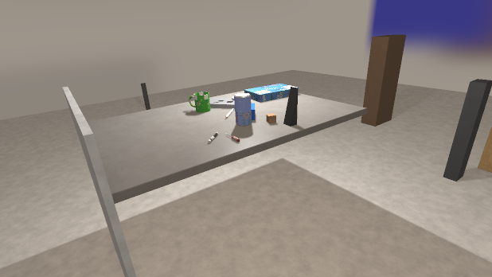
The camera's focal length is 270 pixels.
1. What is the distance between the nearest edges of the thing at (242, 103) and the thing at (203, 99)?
9 inches.
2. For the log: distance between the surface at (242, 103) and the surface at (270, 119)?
5 inches.
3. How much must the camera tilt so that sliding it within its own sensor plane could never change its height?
68 deg.
